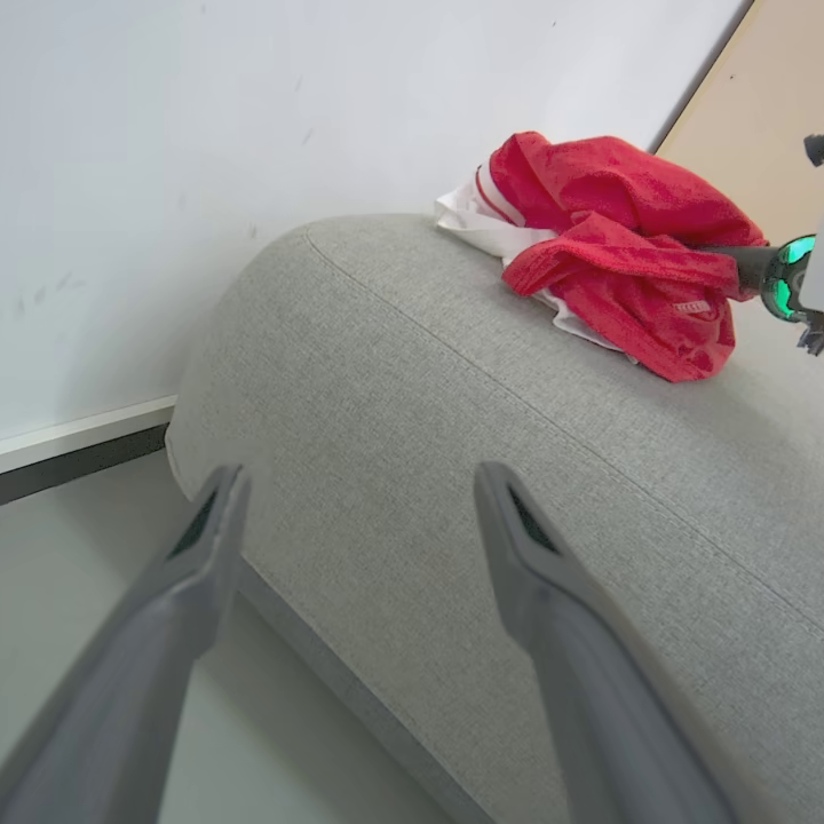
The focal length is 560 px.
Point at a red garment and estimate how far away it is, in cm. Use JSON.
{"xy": [628, 207], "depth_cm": 33.1}
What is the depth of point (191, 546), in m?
0.087
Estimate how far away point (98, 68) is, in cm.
33.1
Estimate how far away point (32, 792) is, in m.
0.052
